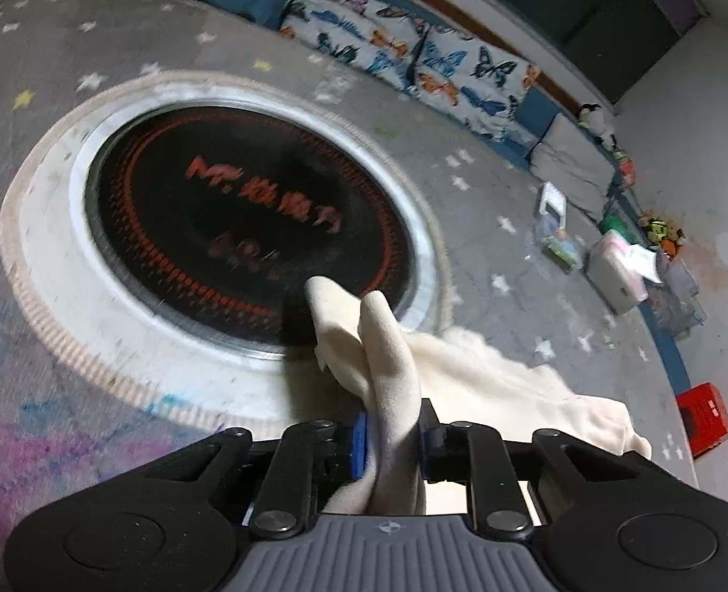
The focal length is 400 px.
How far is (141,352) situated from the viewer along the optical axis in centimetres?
15.0

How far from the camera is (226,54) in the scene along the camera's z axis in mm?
339

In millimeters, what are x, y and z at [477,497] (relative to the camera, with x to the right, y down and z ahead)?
(21, 38, 66)

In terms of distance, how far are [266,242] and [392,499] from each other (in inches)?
6.27

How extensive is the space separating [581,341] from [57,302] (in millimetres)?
421

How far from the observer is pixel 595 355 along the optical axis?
0.357 meters

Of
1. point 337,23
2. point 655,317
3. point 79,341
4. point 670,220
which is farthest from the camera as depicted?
point 670,220

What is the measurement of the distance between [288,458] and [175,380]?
94mm

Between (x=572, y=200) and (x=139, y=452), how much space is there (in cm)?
231.0

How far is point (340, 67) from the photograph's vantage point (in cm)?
45.9

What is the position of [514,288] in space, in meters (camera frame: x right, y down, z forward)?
(0.134, -0.007, 0.338)

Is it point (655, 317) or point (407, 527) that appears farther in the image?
point (655, 317)

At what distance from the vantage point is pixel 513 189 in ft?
1.666

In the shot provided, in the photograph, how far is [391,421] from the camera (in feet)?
0.450

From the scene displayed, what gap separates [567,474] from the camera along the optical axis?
6.9 cm

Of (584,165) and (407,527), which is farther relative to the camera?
(584,165)

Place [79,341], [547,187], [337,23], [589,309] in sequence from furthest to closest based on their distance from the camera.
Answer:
[337,23] → [547,187] → [589,309] → [79,341]

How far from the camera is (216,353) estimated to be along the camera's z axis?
170mm

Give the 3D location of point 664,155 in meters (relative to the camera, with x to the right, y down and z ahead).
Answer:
(2.049, -1.003, 2.031)

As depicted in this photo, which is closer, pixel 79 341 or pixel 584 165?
pixel 79 341

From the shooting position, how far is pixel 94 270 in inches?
6.22

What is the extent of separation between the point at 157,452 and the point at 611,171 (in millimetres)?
2667

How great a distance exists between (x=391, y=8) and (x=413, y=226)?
5.575ft
